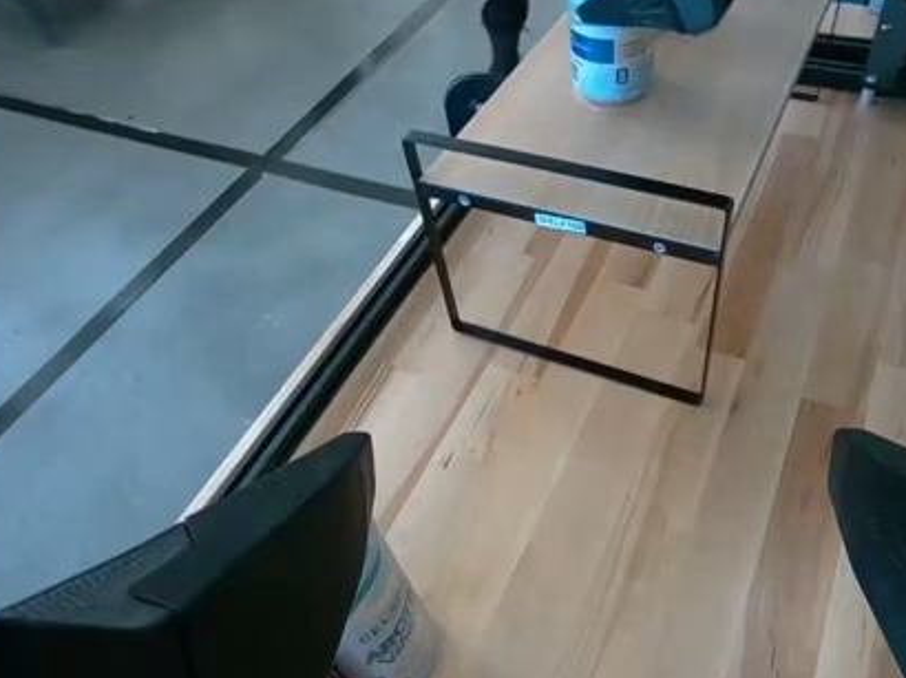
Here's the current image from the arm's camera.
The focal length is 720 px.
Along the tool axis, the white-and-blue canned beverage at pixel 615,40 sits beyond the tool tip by 39.5cm.
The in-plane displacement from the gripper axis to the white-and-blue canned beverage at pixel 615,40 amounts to 3.6cm right and 8.2cm up.
